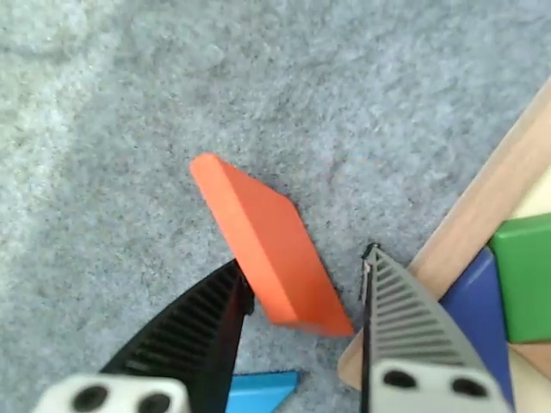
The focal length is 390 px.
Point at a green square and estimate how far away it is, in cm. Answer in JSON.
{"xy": [521, 243], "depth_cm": 10.3}
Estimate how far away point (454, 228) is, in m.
0.11
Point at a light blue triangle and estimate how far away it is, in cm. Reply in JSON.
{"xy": [255, 393], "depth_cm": 13.2}
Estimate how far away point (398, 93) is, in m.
0.10
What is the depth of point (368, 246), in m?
0.12
